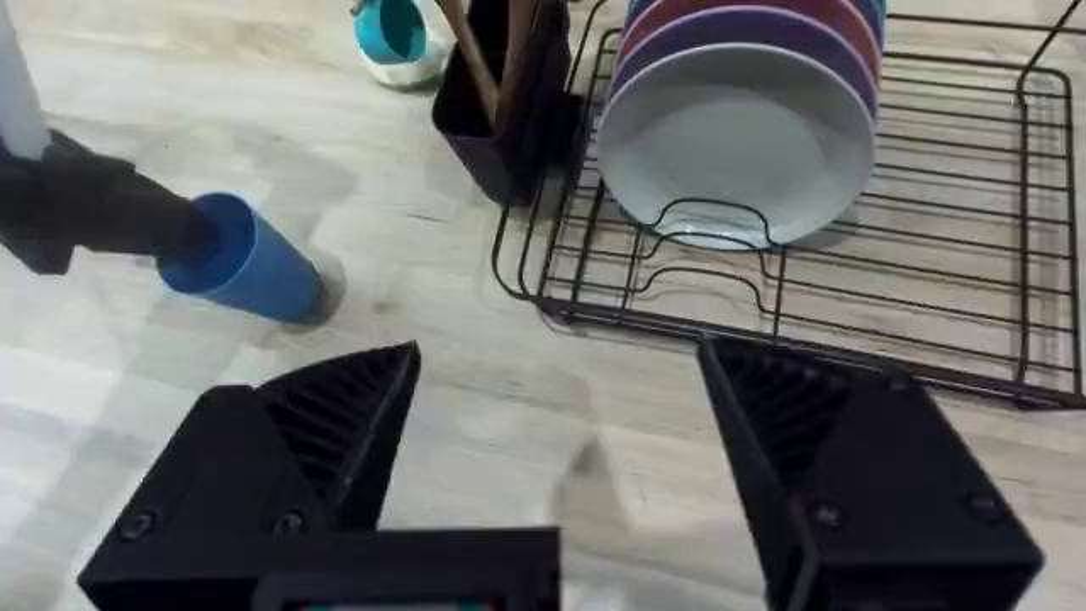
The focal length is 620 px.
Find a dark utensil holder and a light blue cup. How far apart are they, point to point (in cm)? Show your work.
Dark utensil holder: at (503, 158), depth ≈ 41.2 cm
Light blue cup: at (391, 26), depth ≈ 51.1 cm
Gap across the image ≈ 16.5 cm
Depth gap = 51.1 - 41.2 = 9.9 cm
Total distance = √(gap across the image² + depth gap²) = √(16.5² + 9.9²) = 19.2 cm
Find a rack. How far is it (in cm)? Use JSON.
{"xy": [925, 289], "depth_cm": 45.1}
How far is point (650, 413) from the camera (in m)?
0.448
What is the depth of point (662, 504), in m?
0.426
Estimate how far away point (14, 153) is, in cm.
31.8
